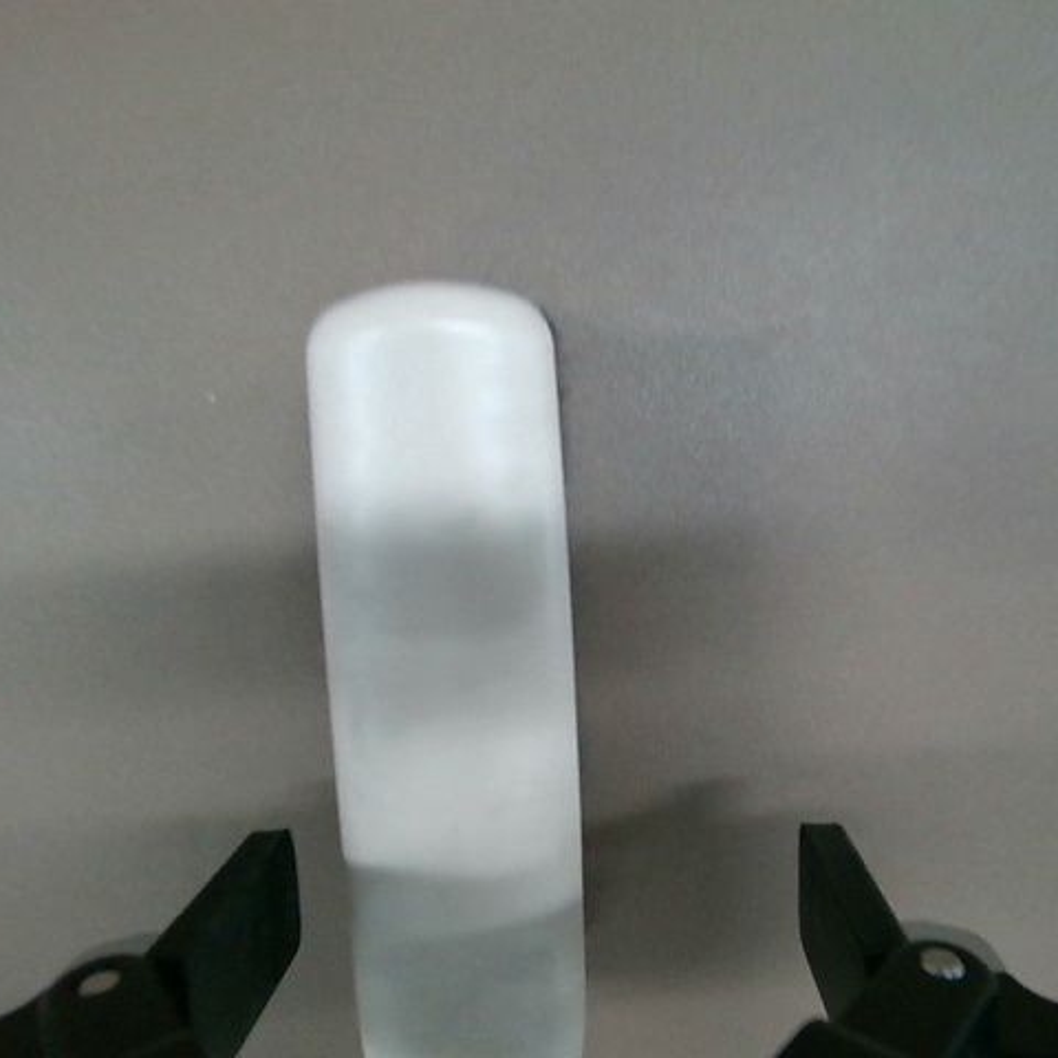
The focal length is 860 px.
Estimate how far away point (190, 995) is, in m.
0.112
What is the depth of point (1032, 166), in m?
0.168
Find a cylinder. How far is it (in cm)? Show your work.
Position in the image: (435, 417)
Edge pixels: (328, 681), (572, 666)
Apparent span = √((572 - 328)² + (681 - 666)²) = 244 px
True span ≈ 4.0 cm
Depth = focal length · true span / apparent span = 860 · 4.0 / 244 = 14.1 cm
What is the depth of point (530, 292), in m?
0.171
